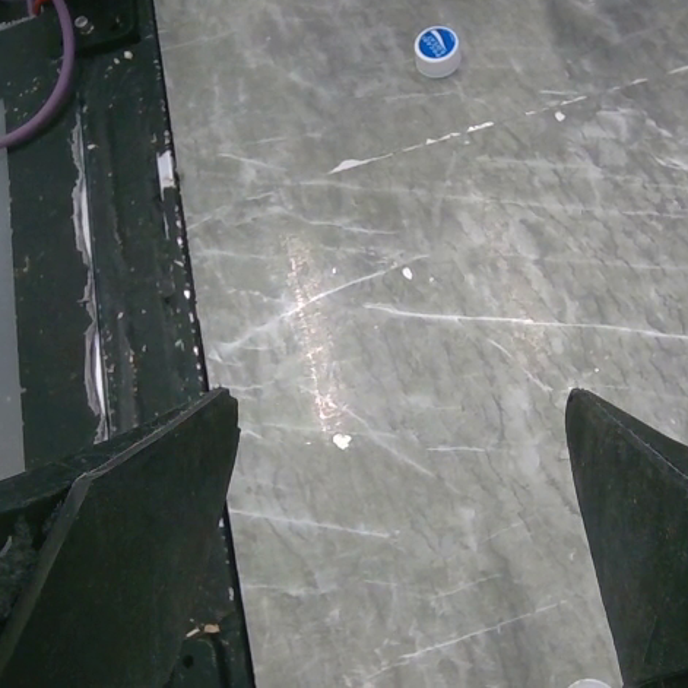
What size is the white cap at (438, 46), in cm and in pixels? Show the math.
True size ≈ 3.3 cm
Endpoints: (438, 27), (438, 78)
Apparent size = 78 − 27 = 51 px
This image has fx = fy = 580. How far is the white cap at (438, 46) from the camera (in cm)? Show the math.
Depth = focal length × true size / apparent size = 580 × 3.3 / 51 = 37.5 cm
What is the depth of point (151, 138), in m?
0.40
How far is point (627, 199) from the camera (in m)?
0.35
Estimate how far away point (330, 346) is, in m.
0.34
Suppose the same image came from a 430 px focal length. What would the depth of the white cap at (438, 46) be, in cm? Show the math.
Depth = focal length × true size / apparent size = 430 × 3.3 / 51 = 27.8 cm
